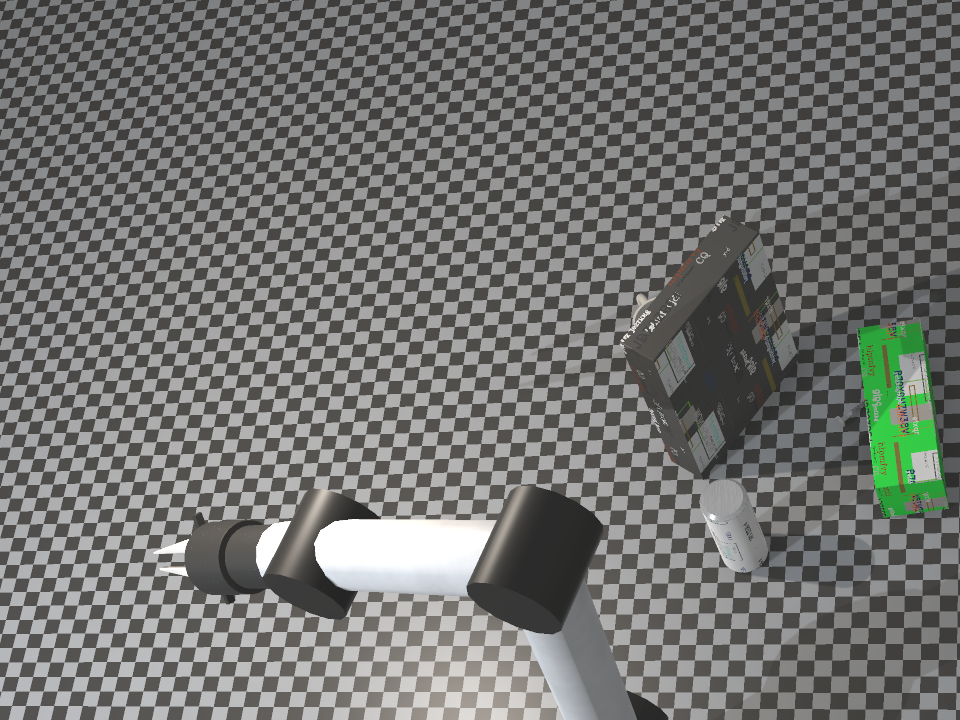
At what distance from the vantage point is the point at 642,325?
7.910 feet

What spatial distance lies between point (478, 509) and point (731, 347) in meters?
0.380

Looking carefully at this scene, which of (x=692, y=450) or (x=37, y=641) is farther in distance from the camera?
(x=37, y=641)

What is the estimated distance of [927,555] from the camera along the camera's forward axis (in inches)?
97.17

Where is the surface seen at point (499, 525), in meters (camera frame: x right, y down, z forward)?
(0.017, 0.141, 1.900)

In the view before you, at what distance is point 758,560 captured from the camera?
2504 millimetres

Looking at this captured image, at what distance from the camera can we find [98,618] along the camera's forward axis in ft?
8.990

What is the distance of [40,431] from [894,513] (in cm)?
112.8

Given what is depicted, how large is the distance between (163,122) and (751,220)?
88.9 centimetres

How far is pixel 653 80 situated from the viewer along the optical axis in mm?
2939

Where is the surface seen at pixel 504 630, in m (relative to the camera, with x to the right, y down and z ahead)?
(0.028, 0.312, 2.570)

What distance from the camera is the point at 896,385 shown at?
251.0cm

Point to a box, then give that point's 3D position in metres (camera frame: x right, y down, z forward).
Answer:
[711, 347], at (0.257, -0.014, 2.469)

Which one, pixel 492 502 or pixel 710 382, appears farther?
pixel 492 502

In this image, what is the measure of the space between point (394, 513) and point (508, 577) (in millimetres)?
848

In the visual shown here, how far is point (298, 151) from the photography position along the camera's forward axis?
3.053 meters

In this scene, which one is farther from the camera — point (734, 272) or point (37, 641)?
point (37, 641)

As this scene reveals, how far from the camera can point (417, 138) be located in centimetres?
300.4
